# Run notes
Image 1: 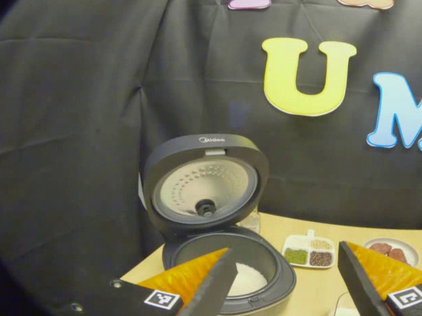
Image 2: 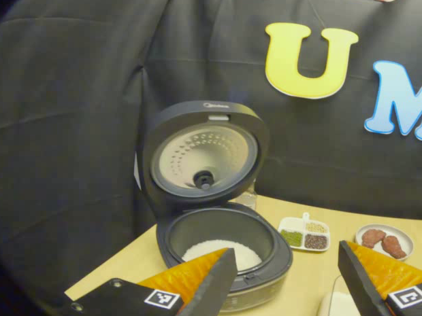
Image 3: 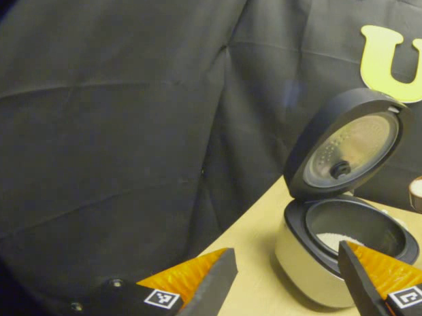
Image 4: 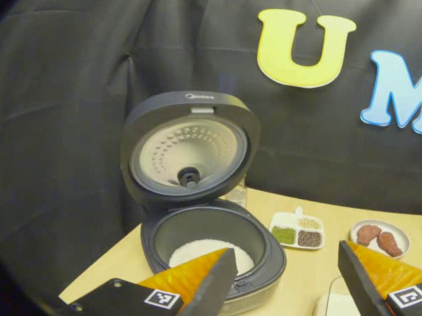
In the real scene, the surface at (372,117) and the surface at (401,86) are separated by 5in, point to point.
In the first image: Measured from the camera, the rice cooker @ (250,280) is 18in away.
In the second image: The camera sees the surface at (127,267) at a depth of 20in.
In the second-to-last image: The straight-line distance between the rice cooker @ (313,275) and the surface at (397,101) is 14in.
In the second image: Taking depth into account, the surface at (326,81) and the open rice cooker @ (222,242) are 28in apart.
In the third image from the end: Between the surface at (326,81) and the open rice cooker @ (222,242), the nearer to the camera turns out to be the open rice cooker @ (222,242).
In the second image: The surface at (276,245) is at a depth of 16in.
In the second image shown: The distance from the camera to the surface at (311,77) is 28in.
